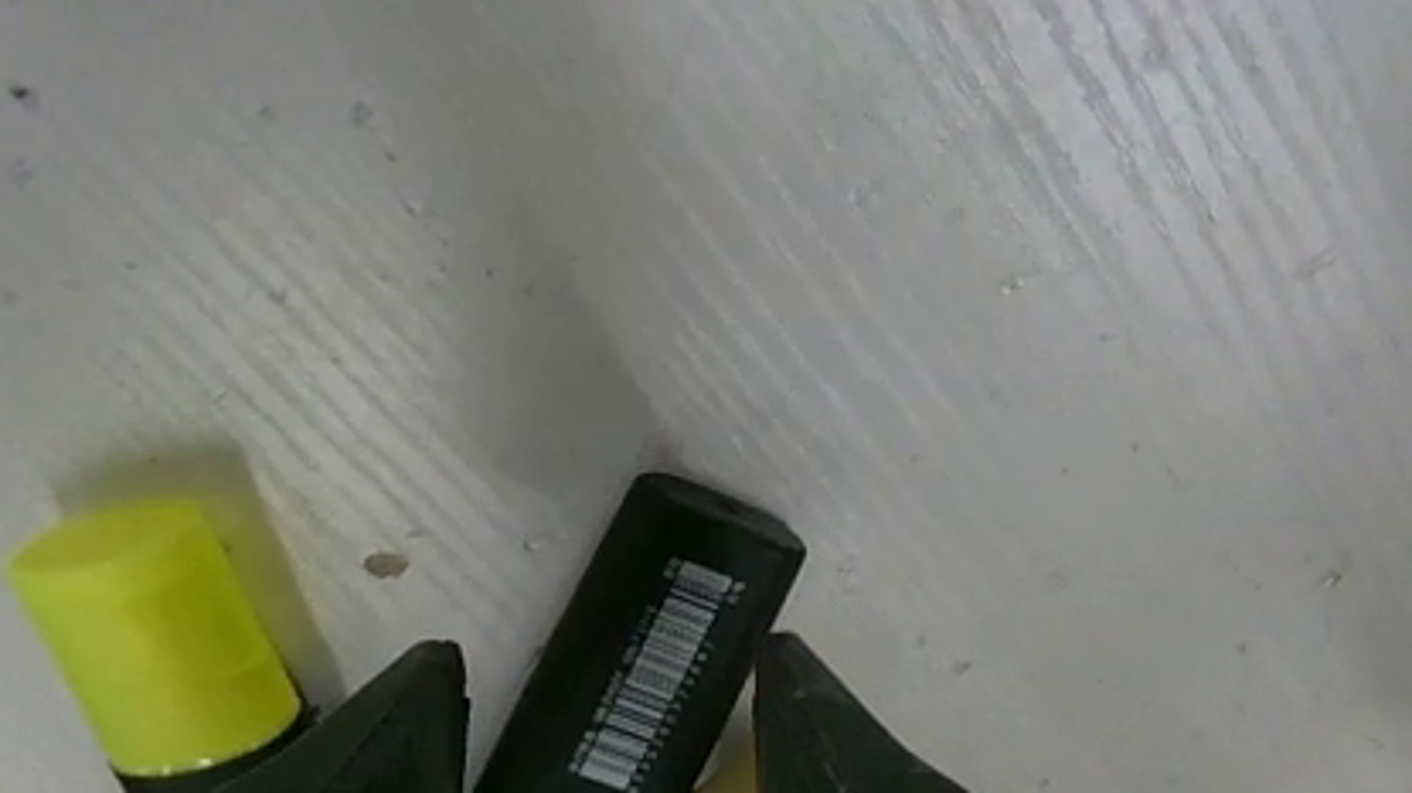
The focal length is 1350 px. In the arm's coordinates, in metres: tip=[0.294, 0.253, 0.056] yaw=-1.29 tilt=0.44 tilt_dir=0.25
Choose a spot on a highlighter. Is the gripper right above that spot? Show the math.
Highlighter: pixel (631, 692)
Spot straight below the gripper: (611, 580)
Gap right in the image ≈ 0.002 m
Gap up in the image ≈ -0.014 m
Image right, in the arm's axes = (cos(yaw), sin(yaw)) = (cos(-1.29), sin(-1.29)) = (0.277, -0.961)
Image up, in the arm's axes = (-sin(yaw), cos(yaw)) = (0.961, 0.277)
Move = gap right × image right + gap up × image up = 0.002 × (0.277, -0.961) + (-0.014) × (0.961, 0.277) = (-0.013, -0.006) m
Target = tip + move = (0.294, 0.253) + (-0.013, -0.006) = (0.281, 0.247) m
Length of the move = √((-0.013)² + (-0.006)²) = 0.014 m
Lined up (within 0.02 m)? 0.014 < 0.02, so yes
